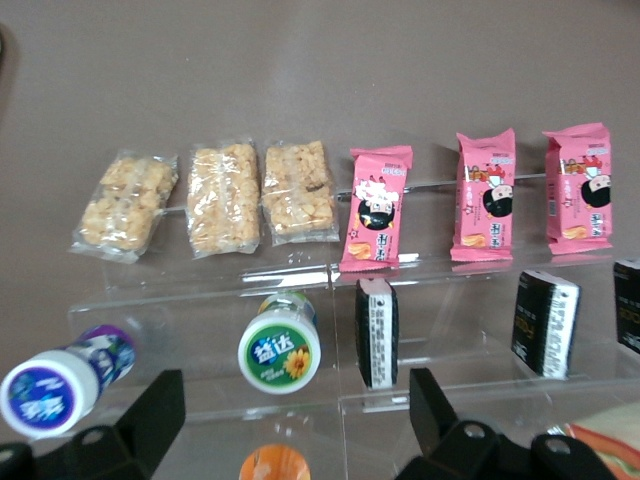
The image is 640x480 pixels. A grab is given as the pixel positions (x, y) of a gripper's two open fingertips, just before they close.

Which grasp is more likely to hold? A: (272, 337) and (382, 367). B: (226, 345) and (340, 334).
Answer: B

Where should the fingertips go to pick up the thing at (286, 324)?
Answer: [[233, 326], [331, 354]]

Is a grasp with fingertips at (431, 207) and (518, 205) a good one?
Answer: Yes

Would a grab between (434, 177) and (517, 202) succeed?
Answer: Yes

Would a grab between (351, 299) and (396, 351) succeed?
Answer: No

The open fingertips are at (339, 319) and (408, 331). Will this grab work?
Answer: Yes

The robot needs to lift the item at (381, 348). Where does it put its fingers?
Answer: [[343, 331], [405, 329]]

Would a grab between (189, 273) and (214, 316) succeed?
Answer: No

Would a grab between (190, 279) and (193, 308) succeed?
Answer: Yes

